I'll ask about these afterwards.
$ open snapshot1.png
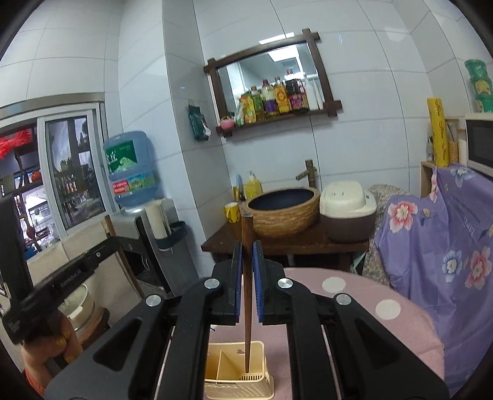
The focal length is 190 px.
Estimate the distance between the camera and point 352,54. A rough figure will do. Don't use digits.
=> seven hundred thirty-one millimetres
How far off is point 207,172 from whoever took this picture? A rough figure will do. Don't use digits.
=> one thousand sixty-seven millimetres
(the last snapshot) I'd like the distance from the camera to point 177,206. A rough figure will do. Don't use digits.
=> one thousand six millimetres
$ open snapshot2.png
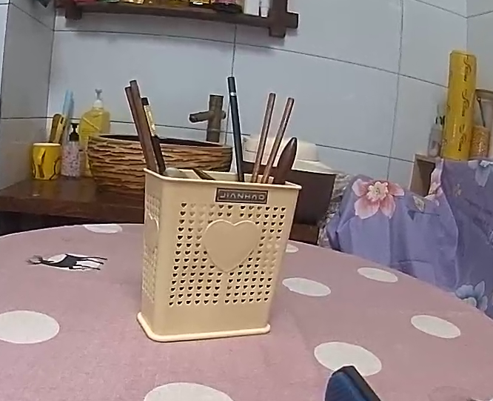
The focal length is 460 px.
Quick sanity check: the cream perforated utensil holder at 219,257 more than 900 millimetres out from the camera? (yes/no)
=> no
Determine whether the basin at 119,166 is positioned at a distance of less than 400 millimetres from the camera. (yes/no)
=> no
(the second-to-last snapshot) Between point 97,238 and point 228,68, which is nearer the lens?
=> point 97,238
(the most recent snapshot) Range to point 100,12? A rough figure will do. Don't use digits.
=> one thousand three hundred forty-six millimetres
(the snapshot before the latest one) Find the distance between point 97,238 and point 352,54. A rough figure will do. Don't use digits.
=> one thousand eight hundred twenty-five millimetres
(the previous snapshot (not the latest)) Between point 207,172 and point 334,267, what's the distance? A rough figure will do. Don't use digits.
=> eight hundred thirty-five millimetres
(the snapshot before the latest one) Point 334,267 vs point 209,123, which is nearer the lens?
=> point 334,267
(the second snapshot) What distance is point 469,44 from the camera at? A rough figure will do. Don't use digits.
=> one thousand five hundred twenty-six millimetres
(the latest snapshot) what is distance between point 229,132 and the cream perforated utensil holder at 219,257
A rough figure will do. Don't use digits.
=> one thousand one hundred millimetres
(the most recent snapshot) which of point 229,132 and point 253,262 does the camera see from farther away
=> point 229,132
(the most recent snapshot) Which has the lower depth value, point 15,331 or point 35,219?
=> point 15,331
